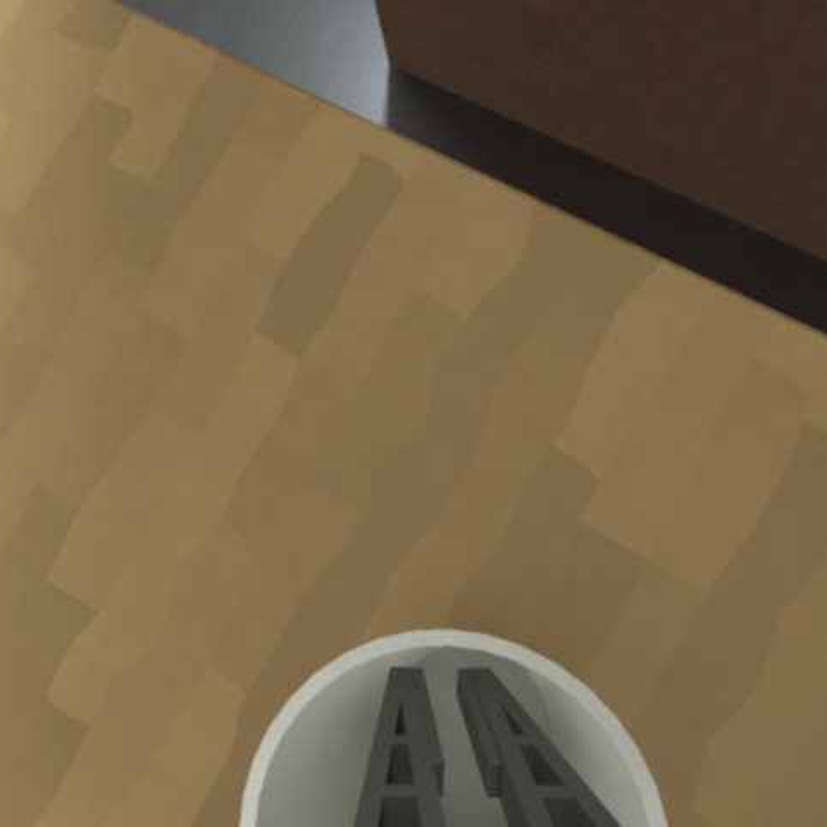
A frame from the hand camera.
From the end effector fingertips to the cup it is 7.7 cm.
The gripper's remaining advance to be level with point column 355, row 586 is 13.4 cm.
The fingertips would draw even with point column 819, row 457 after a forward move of 12.0 cm.
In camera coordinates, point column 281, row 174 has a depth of 31.1 cm.
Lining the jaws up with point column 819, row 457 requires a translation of 12.8 cm to the right and 2.0 cm up.
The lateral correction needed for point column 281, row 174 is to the left.
